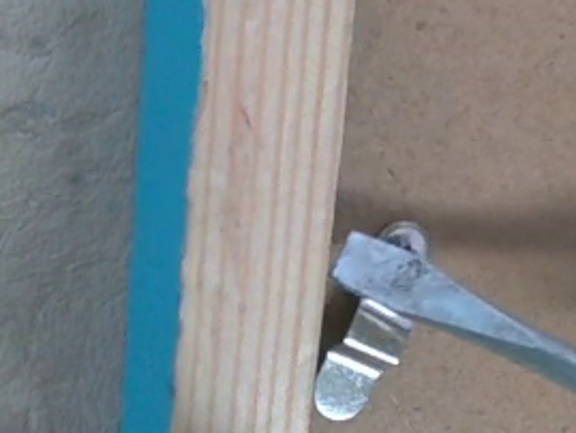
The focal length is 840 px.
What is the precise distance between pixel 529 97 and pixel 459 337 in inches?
1.21

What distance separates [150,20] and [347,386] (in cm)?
4.8

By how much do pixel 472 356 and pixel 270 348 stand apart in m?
0.040

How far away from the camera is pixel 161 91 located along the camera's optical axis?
0.276 ft

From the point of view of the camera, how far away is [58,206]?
9.0cm

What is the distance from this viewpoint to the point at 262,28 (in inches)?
2.97

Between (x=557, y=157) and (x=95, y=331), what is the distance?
0.203 ft

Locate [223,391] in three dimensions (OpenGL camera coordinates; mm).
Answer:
(-6, -17, -79)

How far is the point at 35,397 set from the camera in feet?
0.303

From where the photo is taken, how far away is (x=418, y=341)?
0.106 metres

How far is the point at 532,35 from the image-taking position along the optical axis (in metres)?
0.107

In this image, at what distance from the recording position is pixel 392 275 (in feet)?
0.325

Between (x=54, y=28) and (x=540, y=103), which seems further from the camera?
(x=540, y=103)

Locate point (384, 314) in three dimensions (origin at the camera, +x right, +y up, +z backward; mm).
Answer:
(11, -12, -101)

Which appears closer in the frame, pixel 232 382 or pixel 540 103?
pixel 232 382

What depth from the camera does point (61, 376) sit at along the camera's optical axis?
9.3 centimetres

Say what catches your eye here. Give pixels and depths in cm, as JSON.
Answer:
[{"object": "metal clip", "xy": [358, 378], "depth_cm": 10.1}]
